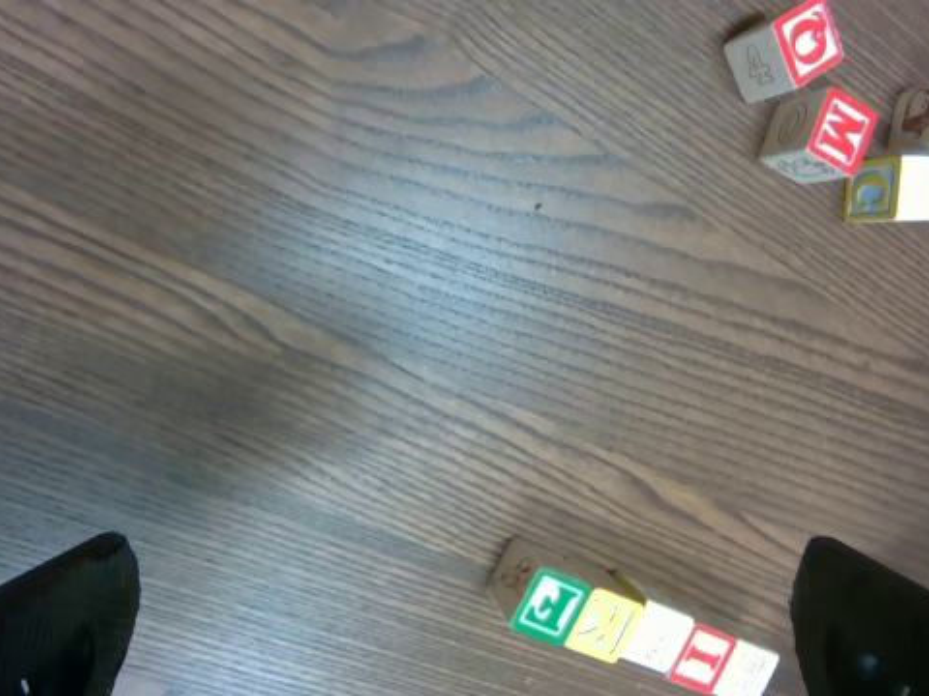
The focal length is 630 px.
Rejecting the object shown higher in the frame, which of the yellow block near (599, 638) or the pale block near (817, 138) would be chosen?
The yellow block.
If a pointer moved straight across the picture from right to left, would it pass the yellow block near (599, 638) before the pale block near (817, 138)?
No.
Turn the photo upside down with a half-turn. Is the pale block near (817, 138) then to the left or right of the yellow block near (599, 638)?
Left.
Would a person facing the camera need to reach to their left to get the whitish block near (900, 184)?
Yes.
From the wrist camera's view, on which side of the gripper, left or right, could another object sit while sharing the whitish block near (900, 184)'s side?
Right.
